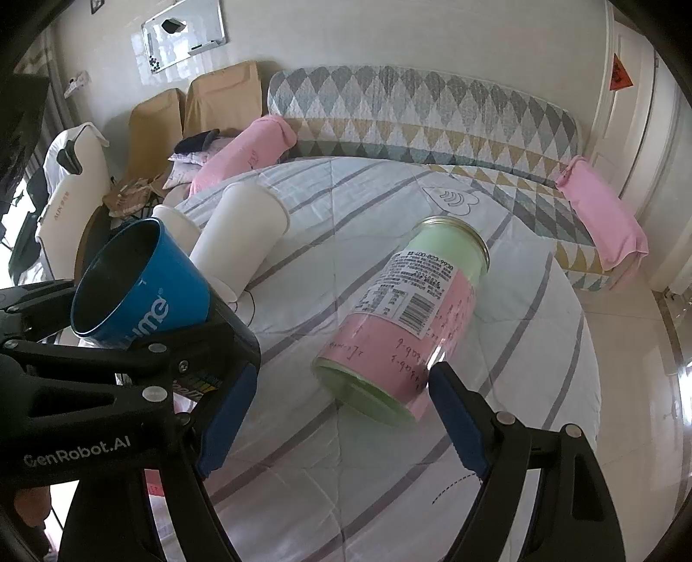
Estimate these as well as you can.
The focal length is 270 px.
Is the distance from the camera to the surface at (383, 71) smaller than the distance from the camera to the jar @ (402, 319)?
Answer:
no
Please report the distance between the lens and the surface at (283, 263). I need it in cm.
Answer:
23.8 cm
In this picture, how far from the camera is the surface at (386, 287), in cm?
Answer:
14.3 cm
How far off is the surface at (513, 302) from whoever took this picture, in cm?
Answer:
19.5 cm
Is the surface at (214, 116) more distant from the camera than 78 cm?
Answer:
yes
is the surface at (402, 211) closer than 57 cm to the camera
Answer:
yes
